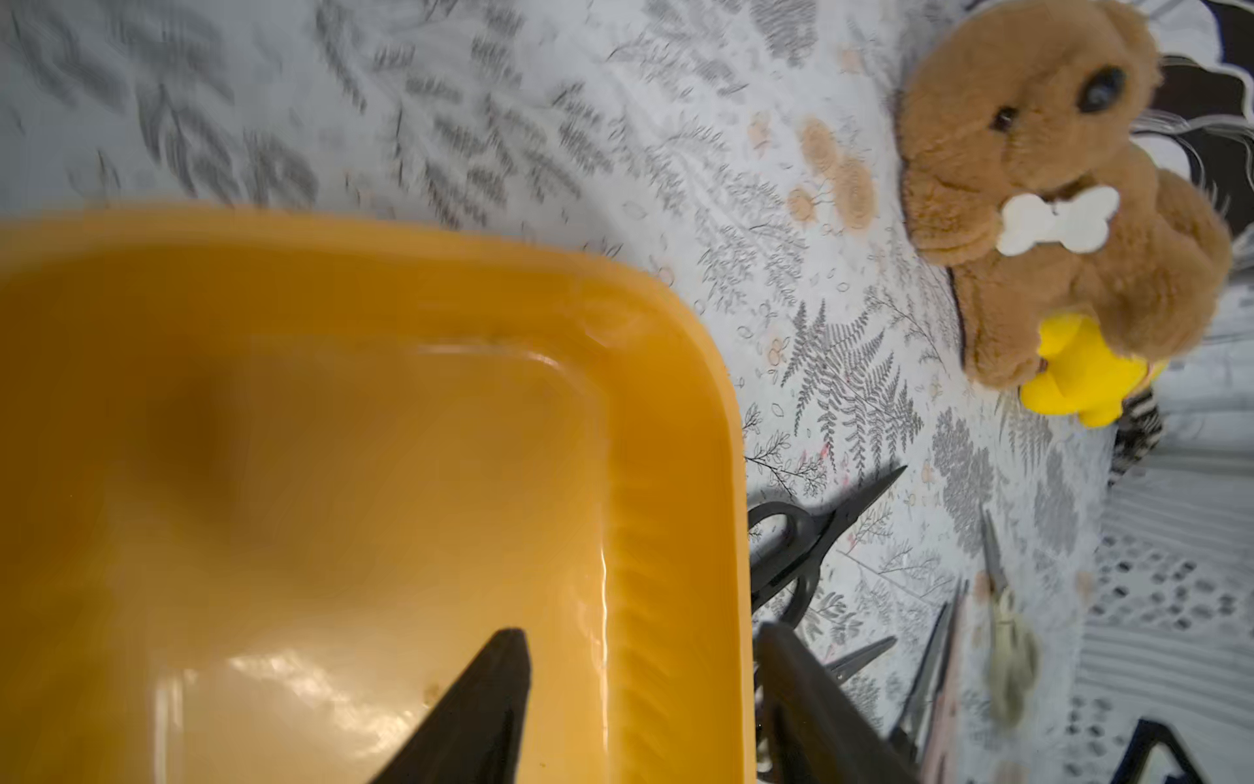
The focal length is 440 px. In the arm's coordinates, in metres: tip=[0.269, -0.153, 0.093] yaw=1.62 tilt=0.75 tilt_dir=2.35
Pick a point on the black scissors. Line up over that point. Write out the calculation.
Black scissors: at (794, 562)
Spot straight below the gripper: (511, 546)
Offset right in the image: about 0.152 m
Offset up in the image: about -0.035 m
Image right, in the arm's axes = (cos(yaw), sin(yaw)) = (cos(1.62), sin(1.62)) = (-0.049, 0.999)
Image up, in the arm's axes = (-sin(yaw), cos(yaw)) = (-0.999, -0.049)
Move = offset right * image right + offset up * image up = 0.152 * (-0.049, 0.999) + (-0.035) * (-0.999, -0.049) = (0.028, 0.154) m
Goal = tip + move = (0.269, -0.153) + (0.028, 0.154) = (0.297, 0.001) m
Length of the move = sqrt(0.028^2 + 0.154^2) = 0.157 m
Lined up before moving (within 0.02 m)? 0.157 >= 0.02, so no
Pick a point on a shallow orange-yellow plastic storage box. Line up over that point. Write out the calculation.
Shallow orange-yellow plastic storage box: at (354, 442)
Spot straight below the gripper: (511, 546)
Offset right in the image: about -0.048 m
Offset up in the image: about 0.037 m
Image right, in the arm's axes = (cos(yaw), sin(yaw)) = (cos(1.62), sin(1.62)) = (-0.049, 0.999)
Image up, in the arm's axes = (-sin(yaw), cos(yaw)) = (-0.999, -0.049)
Move = offset right * image right + offset up * image up = -0.048 * (-0.049, 0.999) + 0.037 * (-0.999, -0.049) = (-0.035, -0.050) m
Goal = tip + move = (0.269, -0.153) + (-0.035, -0.050) = (0.234, -0.203) m
Length of the move = sqrt((-0.035)^2 + (-0.050)^2) = 0.061 m
Lined up before moving (within 0.02 m)? 0.061 >= 0.02, so no
